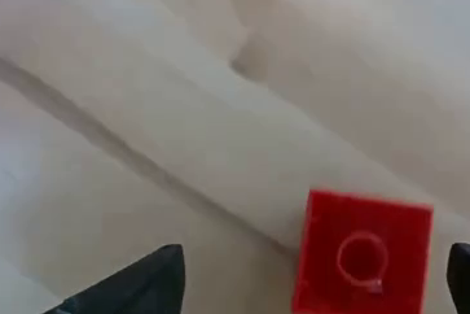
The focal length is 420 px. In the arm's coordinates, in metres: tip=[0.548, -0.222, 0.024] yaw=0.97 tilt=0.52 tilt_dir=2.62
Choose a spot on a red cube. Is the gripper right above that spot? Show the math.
Red cube: at (364, 249)
Spot straight below the gripper: (326, 265)
Gap right in the picture: about 0.010 m
Gap up in the picture: about 0.005 m
Picture right, in the arm's axes = (cos(yaw), sin(yaw)) = (cos(0.97), sin(0.97)) = (0.565, 0.825)
Picture up, in the arm's axes = (-sin(yaw), cos(yaw)) = (-0.825, 0.565)
Move = gap right * picture right + gap up * picture up = 0.010 * (0.565, 0.825) + 0.005 * (-0.825, 0.565) = (0.002, 0.011) m
New position = tip + move = (0.548, -0.222) + (0.002, 0.011) = (0.550, -0.211) m
Distance to move = sqrt(0.002^2 + 0.011^2) = 0.011 m
Lined up (within 0.02 m)? 0.011 < 0.02, so yes
